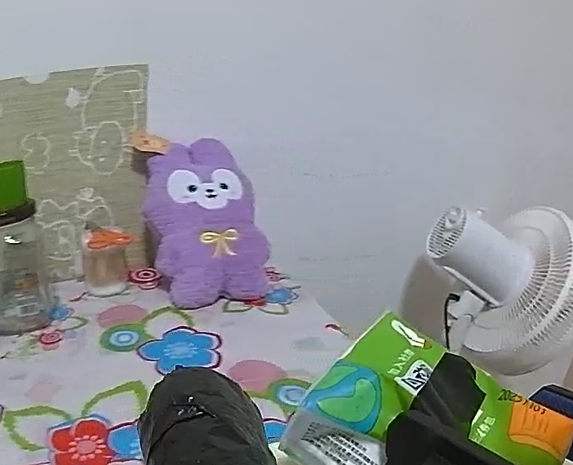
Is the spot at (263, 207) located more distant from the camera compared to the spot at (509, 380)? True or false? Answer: false
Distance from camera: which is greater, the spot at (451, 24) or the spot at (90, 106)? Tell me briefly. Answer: The spot at (451, 24), I'd say.
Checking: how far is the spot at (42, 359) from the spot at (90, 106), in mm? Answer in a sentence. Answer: It's about 326 mm.
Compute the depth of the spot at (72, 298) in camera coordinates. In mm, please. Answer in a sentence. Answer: That's 577 mm.
